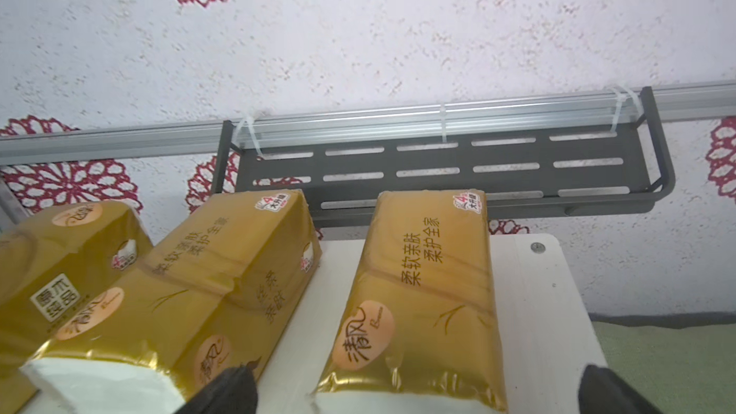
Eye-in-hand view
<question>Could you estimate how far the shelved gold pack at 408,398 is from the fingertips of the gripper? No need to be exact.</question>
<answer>5 cm</answer>
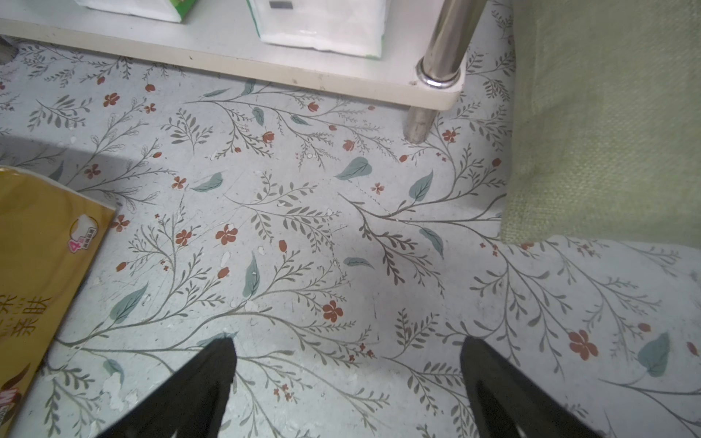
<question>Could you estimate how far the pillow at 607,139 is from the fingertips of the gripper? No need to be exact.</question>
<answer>16 cm</answer>
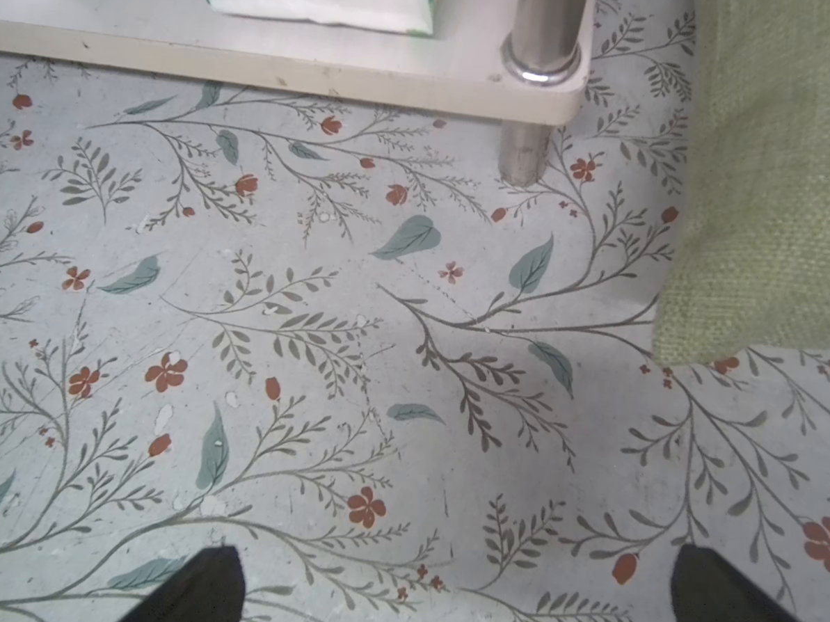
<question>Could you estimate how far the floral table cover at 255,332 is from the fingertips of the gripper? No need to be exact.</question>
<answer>16 cm</answer>
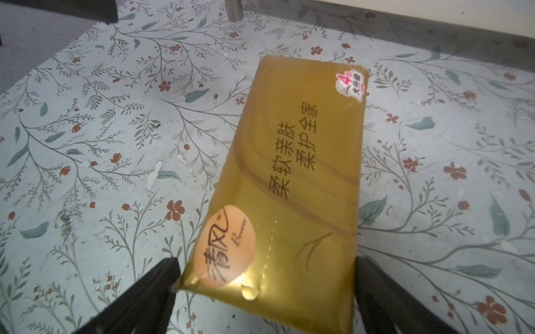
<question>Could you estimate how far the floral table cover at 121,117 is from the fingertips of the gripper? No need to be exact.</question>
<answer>25 cm</answer>
